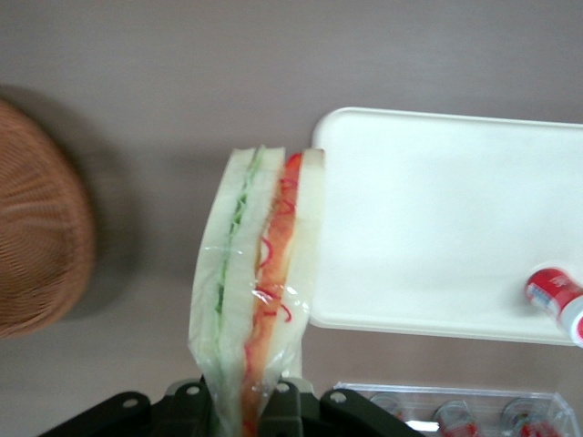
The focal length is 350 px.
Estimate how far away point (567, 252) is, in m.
0.410
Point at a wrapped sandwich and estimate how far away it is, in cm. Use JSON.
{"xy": [259, 272], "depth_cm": 14.8}
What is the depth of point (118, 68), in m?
0.373
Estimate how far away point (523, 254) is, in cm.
41.3
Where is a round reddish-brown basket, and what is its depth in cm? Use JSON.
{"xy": [36, 247], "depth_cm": 41.4}
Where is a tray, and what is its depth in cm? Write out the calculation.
Pixel: (437, 218)
Endpoints: (438, 335), (454, 115)
Apparent span = sqrt((454 - 438)**2 + (335 - 115)**2) = 221 px
Actual span ~ 26.8 cm
Depth = focal length * actual span / apparent span = 350 * 26.8 / 221 = 42.4 cm
